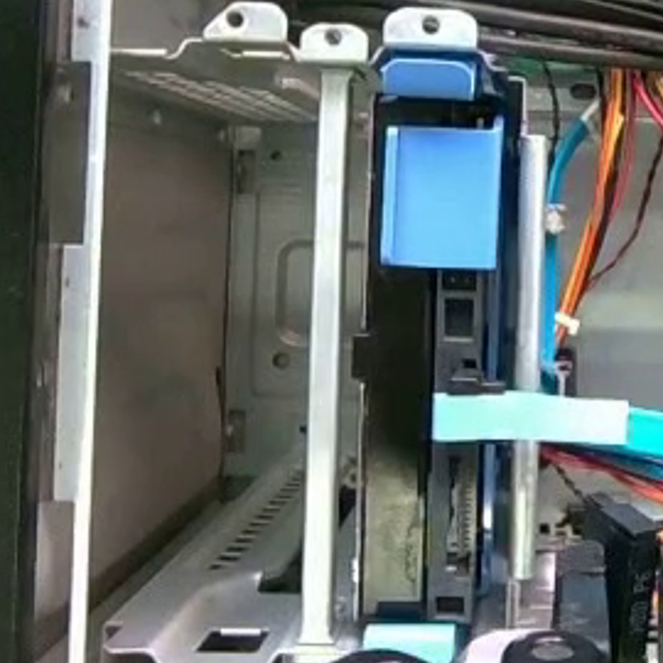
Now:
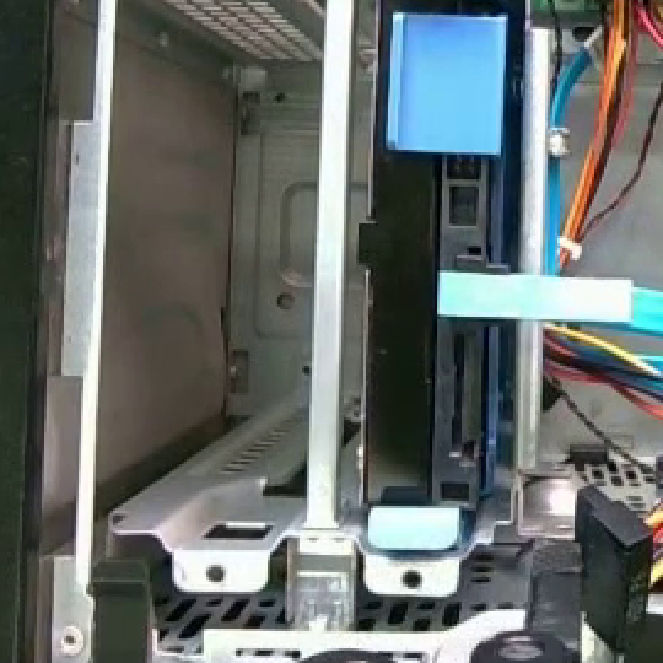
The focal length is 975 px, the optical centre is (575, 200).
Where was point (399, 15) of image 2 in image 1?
[393, 128]
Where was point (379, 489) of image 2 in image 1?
[374, 604]
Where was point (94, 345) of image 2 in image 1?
[86, 467]
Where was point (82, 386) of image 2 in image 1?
[74, 510]
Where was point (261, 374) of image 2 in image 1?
[257, 433]
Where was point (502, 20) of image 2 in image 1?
[497, 131]
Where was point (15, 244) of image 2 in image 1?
[6, 373]
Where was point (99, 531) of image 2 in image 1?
[92, 653]
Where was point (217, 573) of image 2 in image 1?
out of view
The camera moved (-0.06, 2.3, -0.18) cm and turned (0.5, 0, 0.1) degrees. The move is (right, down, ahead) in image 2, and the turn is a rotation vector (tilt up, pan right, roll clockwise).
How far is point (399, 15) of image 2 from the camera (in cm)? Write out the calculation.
Same point in image 1: (393, 128)
Lens distortion: small
Corrected for the turn = (393, 128) rotated by (-0.5, 0, -0.1) degrees = (393, 137)
Parallax in y = 137 − 15 = 122 px
Pixels from centre = 137 − 200 = -63 px
Depth = (focal length × move down − pixels from centre × move ahead) / parallax = (975 × 2.3 − (-63) × (-0.18)) / 122 = (2242.5 − 11.34) / 122 = 2231.16 / 122 = 18.3 cm
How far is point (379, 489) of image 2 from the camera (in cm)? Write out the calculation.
Same point in image 1: (374, 604)
Lens distortion: small
Corrected for the turn = (374, 604) rotated by (-0.5, 0, -0.1) degrees = (374, 614)
Parallax in y = 614 − 489 = 125 px
Pixels from centre = 614 − 200 = 414 px
Depth = (focal length × move down − pixels from centre × move ahead) / parallax = (975 × 2.3 − 414 × (-0.18)) / 125 = (2242.5 − (-74.52)) / 125 = 2317.02 / 125 = 18.5 cm
